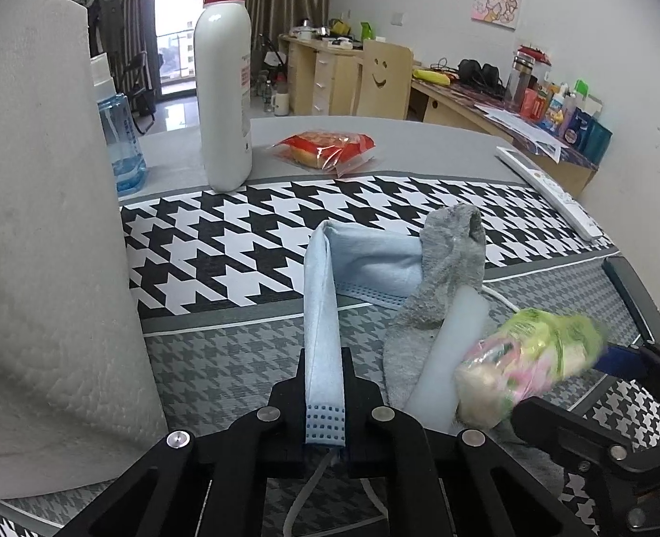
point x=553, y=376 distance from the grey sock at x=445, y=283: 69 mm
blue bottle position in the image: x=123, y=148
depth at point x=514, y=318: 127 mm
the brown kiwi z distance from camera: Not found
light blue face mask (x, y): x=322, y=311
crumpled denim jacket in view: False
